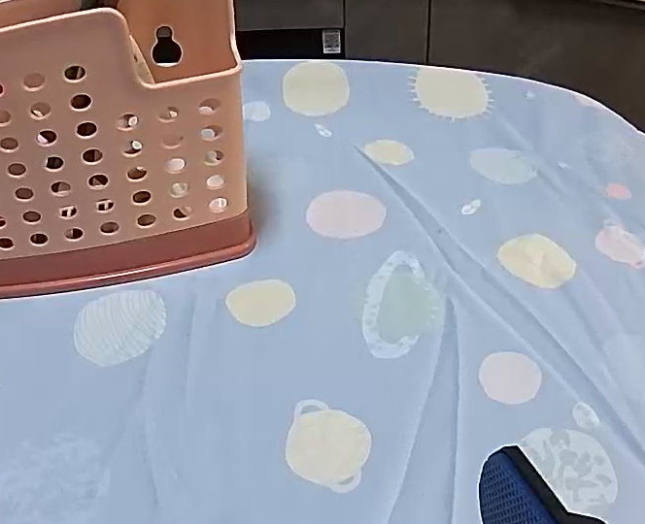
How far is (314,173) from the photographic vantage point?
1.272ft

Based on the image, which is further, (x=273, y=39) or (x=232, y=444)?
(x=273, y=39)

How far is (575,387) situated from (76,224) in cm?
25.2

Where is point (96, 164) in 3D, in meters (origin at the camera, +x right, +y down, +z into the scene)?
(-0.104, -0.047, 0.264)

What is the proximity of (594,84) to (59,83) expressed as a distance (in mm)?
845

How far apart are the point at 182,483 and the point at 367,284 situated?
0.138 m

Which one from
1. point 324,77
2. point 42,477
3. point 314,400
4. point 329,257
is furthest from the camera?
point 324,77

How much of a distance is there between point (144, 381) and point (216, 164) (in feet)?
0.361

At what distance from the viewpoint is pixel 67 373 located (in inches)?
10.11

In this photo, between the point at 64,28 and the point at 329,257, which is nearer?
the point at 64,28

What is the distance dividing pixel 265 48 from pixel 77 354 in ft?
2.127

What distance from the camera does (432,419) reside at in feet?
0.801

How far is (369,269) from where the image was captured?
1.038ft

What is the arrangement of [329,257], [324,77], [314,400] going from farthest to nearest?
[324,77], [329,257], [314,400]

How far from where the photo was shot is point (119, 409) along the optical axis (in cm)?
24.3

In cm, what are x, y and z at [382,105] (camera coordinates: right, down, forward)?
(4.8, -12.0, 45.2)

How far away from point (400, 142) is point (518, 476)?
348 millimetres

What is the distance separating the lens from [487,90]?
0.471 meters

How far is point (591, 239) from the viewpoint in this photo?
0.343 metres

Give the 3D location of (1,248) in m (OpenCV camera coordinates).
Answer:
(-0.165, -0.008, 0.280)

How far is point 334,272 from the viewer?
12.33 inches

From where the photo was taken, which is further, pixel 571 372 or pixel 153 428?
pixel 571 372

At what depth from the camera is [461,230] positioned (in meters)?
0.345
